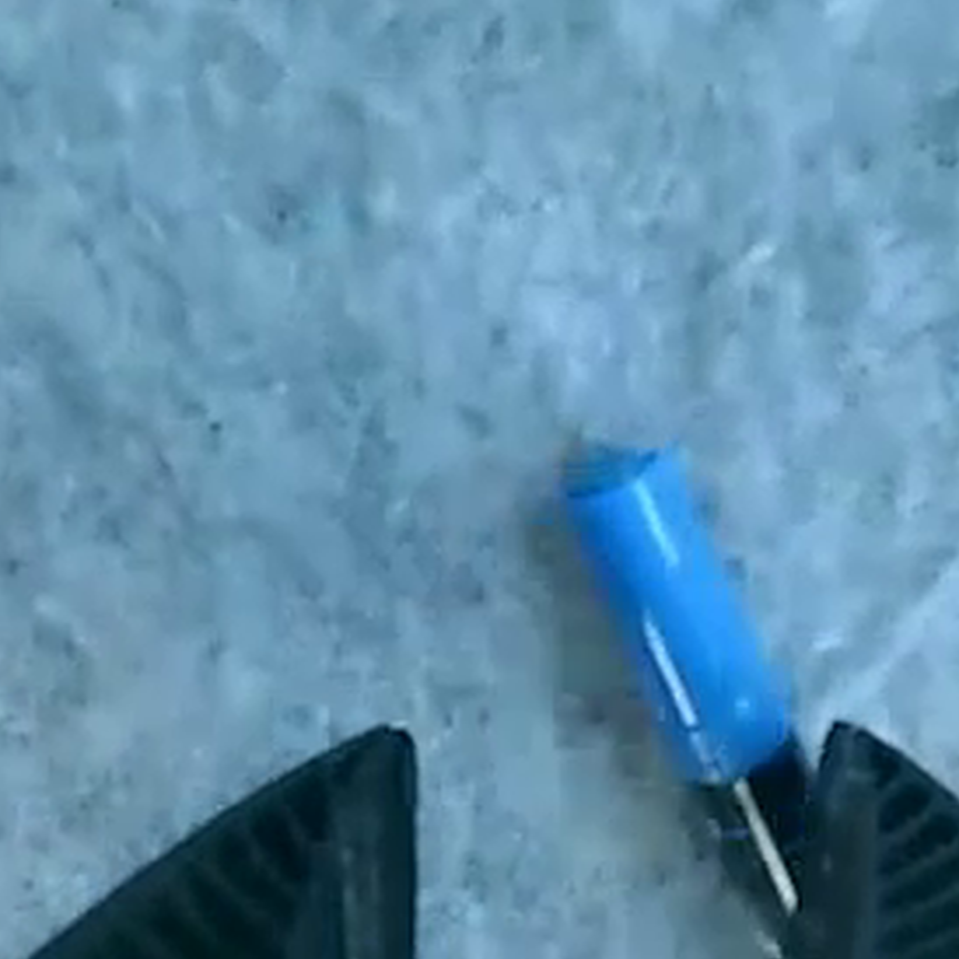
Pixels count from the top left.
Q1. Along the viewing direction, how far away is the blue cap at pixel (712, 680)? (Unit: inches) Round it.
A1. Looks like 5in.

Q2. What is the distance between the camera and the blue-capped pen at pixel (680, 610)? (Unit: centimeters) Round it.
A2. Looks like 12cm.

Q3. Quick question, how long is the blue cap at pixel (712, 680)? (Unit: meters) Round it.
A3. My estimate is 0.03m.

